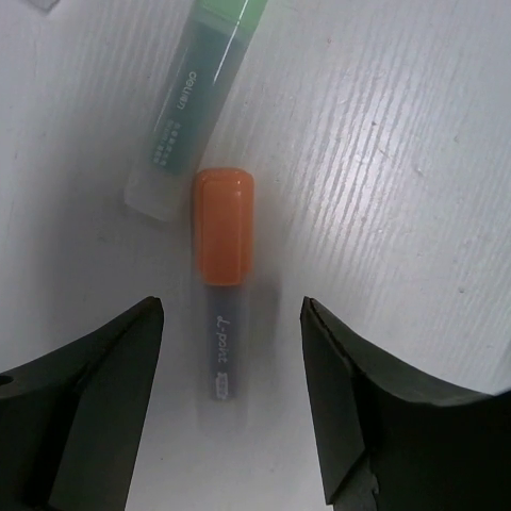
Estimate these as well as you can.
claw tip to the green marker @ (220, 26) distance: 0.100 m
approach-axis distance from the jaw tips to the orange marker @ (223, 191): 0.040 m
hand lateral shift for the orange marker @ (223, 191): 0.004 m to the left
